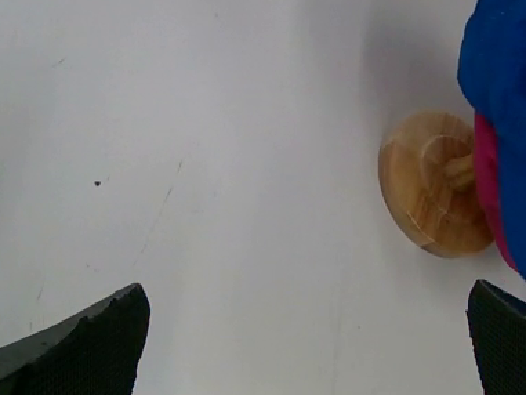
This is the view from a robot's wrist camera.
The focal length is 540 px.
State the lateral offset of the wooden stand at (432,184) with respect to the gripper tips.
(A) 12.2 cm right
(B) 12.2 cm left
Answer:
A
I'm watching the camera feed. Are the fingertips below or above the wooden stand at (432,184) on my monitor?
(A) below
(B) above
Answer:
A
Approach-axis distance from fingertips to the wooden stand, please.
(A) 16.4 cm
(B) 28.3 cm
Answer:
B
